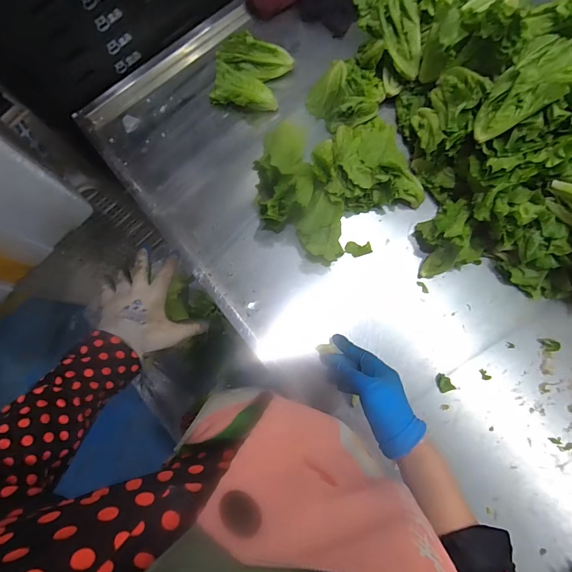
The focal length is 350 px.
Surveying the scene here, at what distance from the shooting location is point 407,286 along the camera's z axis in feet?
1.899

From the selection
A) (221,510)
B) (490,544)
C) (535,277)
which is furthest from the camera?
(535,277)

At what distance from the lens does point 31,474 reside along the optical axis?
324mm

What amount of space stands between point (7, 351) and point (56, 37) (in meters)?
1.450

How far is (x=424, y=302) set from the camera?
1.869 feet

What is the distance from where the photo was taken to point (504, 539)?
1.127ft

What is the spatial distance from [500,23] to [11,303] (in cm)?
180.1

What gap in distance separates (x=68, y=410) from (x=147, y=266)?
0.211 meters

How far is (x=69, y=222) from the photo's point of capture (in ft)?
2.474

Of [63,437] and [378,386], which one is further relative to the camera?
[378,386]

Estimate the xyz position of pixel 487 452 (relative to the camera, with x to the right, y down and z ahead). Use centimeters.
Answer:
(30.8, 25.4, 52.8)

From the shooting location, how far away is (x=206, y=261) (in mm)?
588

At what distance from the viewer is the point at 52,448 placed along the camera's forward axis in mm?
347

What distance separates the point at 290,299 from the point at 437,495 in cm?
33.5

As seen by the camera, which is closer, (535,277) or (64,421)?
(64,421)

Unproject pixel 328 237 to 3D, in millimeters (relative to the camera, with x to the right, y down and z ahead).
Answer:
(66, -75, 538)

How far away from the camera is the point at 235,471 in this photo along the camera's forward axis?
0.682ft

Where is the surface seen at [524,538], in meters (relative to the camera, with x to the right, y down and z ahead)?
(0.356, 0.376, 0.515)

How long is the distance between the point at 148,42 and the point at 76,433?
0.650 metres

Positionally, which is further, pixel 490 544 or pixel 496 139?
pixel 496 139

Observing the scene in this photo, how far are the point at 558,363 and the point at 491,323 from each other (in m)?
0.115

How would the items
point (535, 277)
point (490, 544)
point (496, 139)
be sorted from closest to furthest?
point (490, 544), point (496, 139), point (535, 277)

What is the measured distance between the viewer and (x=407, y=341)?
563 mm
